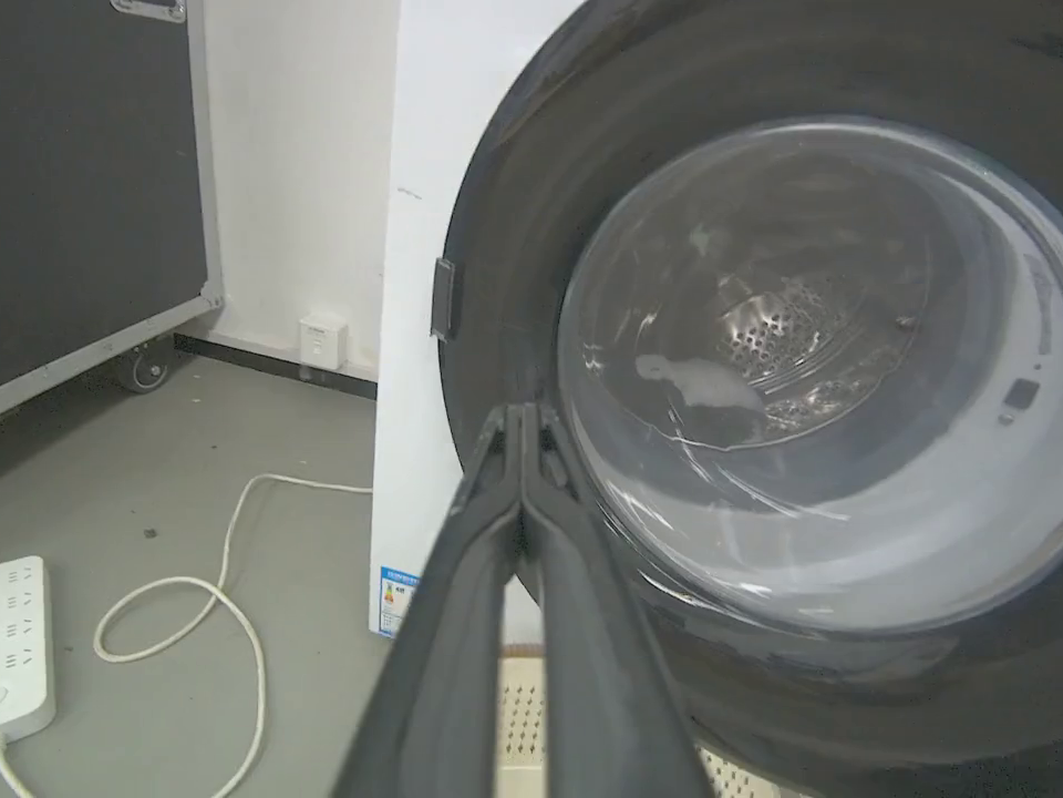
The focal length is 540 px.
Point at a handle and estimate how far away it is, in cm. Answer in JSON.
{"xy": [443, 297], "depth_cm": 40.4}
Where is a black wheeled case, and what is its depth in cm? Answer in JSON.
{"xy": [12, 167], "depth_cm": 66.2}
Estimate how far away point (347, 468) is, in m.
0.957
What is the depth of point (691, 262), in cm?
42.3
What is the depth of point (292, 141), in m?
0.976
